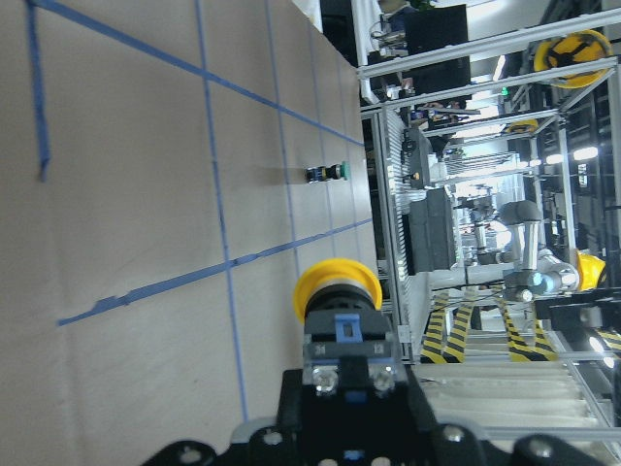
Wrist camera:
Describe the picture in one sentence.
A gripper is over a tabletop marked with a grid of lines, with a small dark item lying on it and robotic equipment in metal frames in the background.

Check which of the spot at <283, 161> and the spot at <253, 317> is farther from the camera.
the spot at <283, 161>

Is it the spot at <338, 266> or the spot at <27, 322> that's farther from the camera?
the spot at <27, 322>

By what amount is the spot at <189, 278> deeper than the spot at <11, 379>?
7.5in

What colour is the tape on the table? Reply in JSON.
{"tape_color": "blue"}

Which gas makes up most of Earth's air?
Nitrogen

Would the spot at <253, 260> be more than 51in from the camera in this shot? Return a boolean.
false

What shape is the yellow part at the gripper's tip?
Round, like a disc or ring

